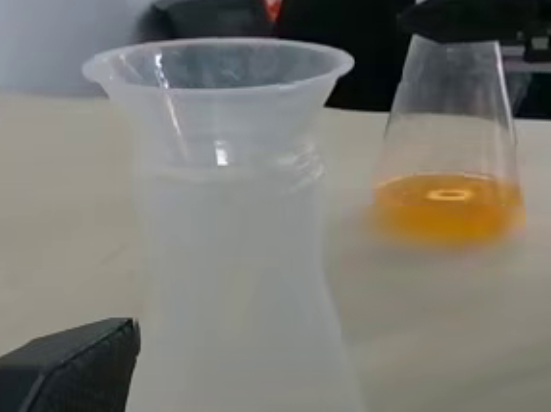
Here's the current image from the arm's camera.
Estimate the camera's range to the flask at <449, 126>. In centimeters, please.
That's 40 centimeters.
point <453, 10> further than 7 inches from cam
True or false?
true
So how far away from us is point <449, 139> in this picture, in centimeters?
41 centimeters.
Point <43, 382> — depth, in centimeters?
Maybe 7 centimeters.
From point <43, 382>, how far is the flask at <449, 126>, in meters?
Estimated: 0.35 meters.
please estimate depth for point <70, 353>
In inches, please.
It's 3 inches away.
